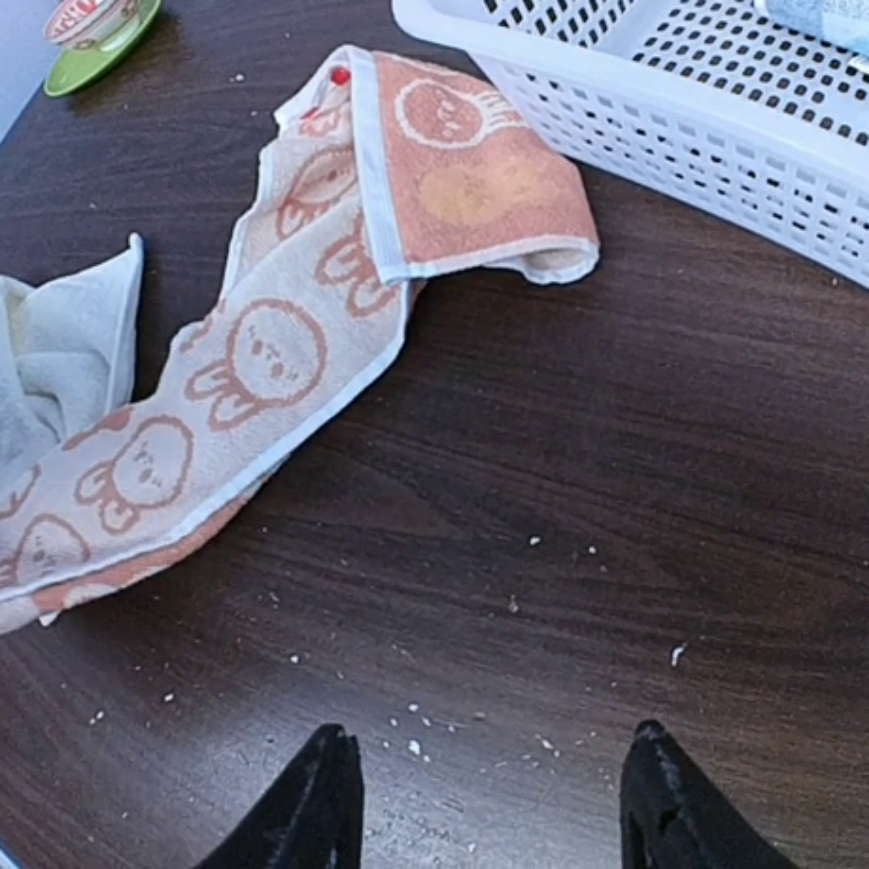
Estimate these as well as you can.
(1) How far must you still advance to be level with the patterned towel located at <403, 174>, in meters?
Solution: 0.213m from the fingertips.
(2) to reach the patterned towel located at <403, 174> do the jaws go right? Write 1 for yes and 0 for no.
Solution: 0
